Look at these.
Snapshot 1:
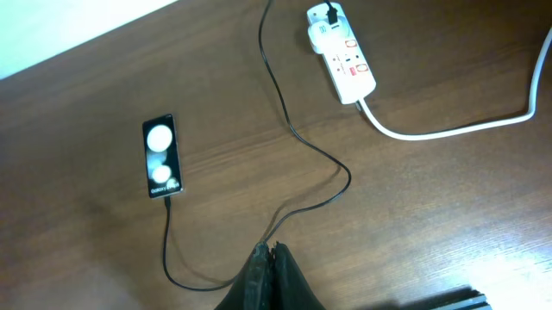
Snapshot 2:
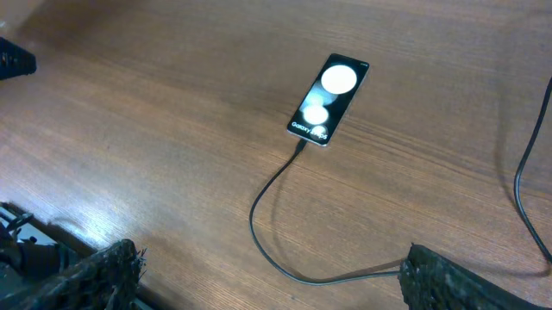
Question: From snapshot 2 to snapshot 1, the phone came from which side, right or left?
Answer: right

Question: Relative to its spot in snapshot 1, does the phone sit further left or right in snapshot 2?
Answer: right

